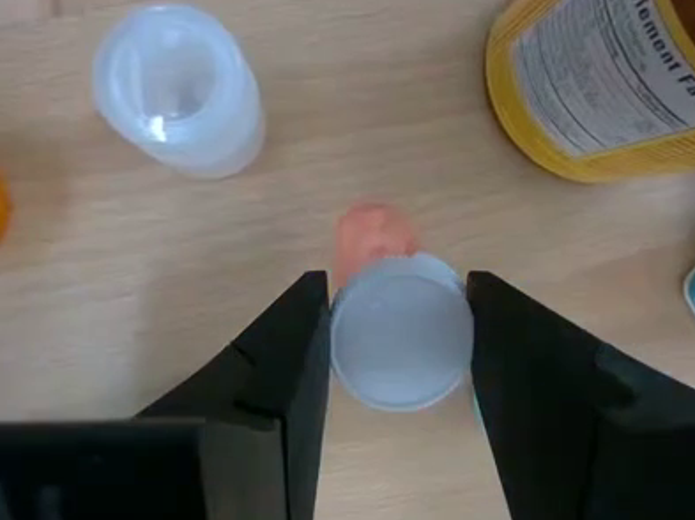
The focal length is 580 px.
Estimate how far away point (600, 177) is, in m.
0.166
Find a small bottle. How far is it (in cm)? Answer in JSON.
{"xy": [174, 78], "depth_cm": 12.3}
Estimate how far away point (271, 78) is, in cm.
18.4
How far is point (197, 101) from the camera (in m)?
0.124
